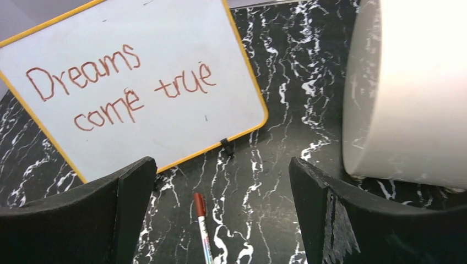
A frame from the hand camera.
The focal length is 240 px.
**Please report the distance between the lens and the whiteboard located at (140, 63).**
36.6 cm

**Please report the distance between the lens and the marker.**
40.3 cm

**Please report the distance between the lens and the small black clip located at (224, 142).**
42.3 cm

**The whiteboard, left or right of the fingertips, and how much?**
13.4 cm left

**How far left or right should I steer the arm to line up with the marker?**
4.8 cm left

